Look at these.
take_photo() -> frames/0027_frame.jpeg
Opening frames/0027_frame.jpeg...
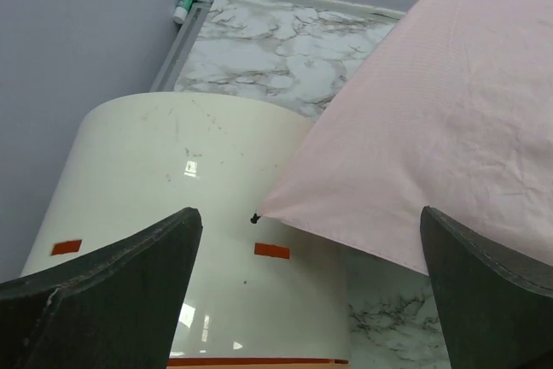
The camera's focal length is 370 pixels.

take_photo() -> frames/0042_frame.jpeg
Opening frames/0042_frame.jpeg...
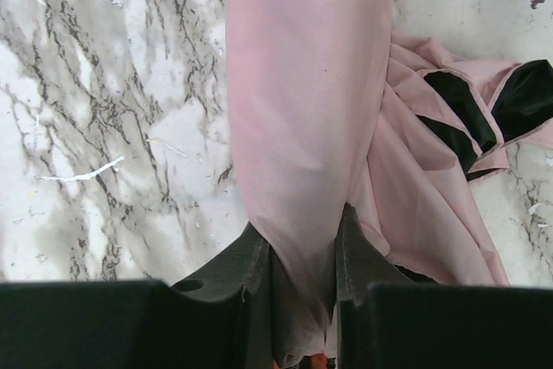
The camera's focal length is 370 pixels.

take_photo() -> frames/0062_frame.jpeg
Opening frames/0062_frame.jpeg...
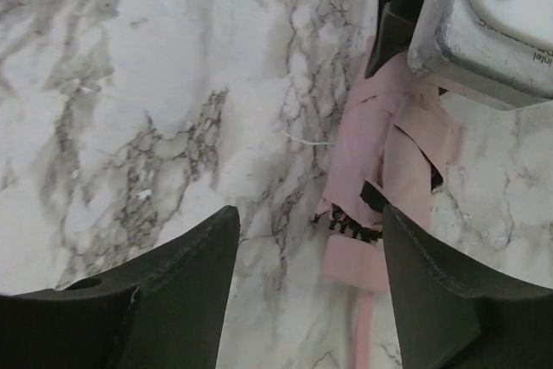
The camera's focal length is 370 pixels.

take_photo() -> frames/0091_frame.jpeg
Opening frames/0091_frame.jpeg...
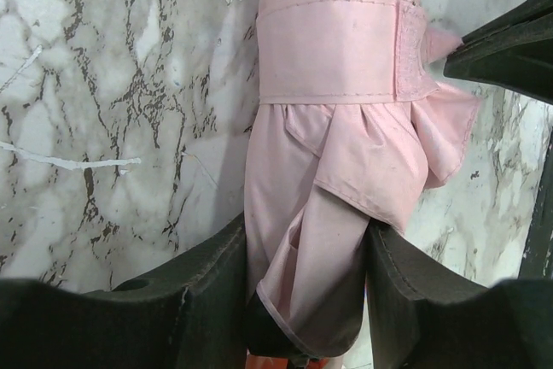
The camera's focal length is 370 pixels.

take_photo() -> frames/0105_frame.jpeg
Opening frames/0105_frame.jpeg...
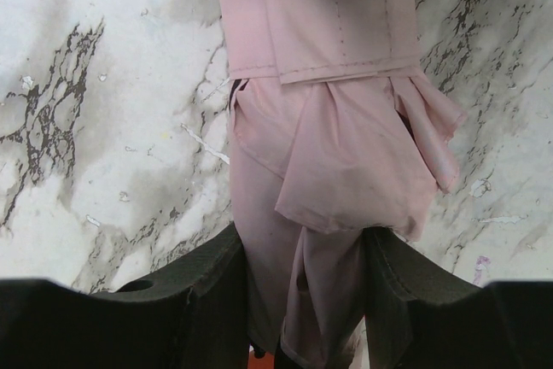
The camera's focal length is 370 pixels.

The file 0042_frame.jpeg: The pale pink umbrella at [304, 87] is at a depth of 10 cm.
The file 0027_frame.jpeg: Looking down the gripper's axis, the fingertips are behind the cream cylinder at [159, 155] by 7 cm.
